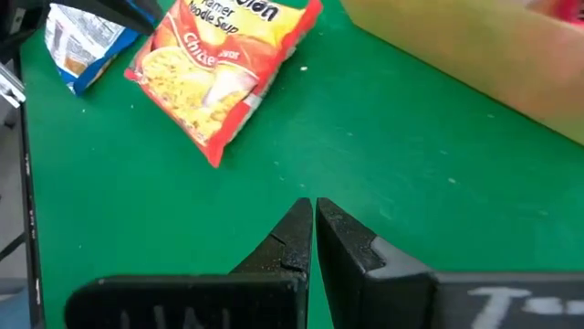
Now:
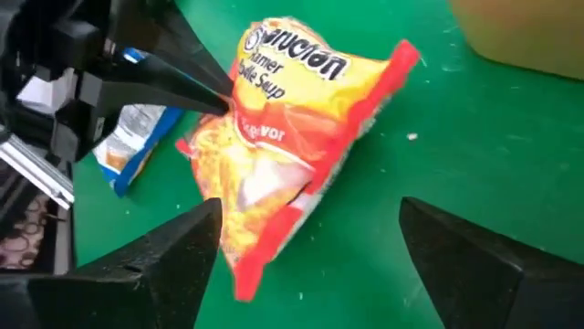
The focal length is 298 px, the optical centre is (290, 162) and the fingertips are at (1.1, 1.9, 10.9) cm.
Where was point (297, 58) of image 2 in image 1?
[243, 5]
